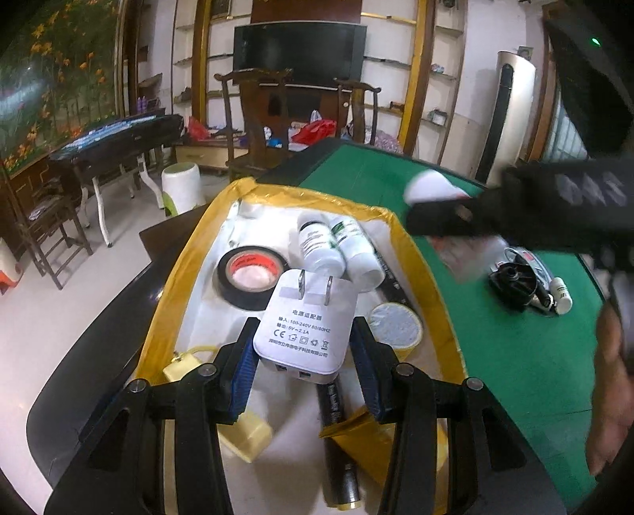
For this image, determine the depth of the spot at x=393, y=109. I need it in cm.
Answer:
177.3
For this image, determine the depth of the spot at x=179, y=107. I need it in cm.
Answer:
219.6
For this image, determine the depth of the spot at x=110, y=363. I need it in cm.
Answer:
12.9
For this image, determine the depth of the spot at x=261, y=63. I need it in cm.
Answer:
170.9
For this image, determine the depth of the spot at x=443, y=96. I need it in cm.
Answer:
151.7
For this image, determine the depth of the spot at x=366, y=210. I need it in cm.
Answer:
26.3
